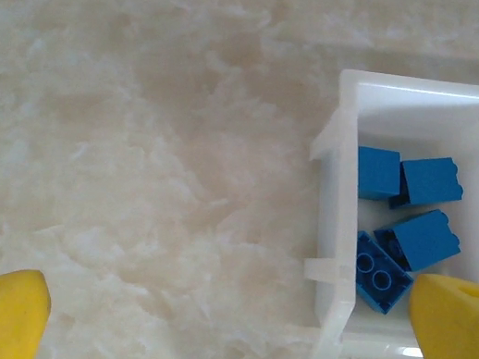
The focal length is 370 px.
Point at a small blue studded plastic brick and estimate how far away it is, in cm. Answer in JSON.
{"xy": [428, 179], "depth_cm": 26.0}
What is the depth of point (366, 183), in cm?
25.7
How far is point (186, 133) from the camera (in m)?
0.297
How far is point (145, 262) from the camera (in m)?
0.269
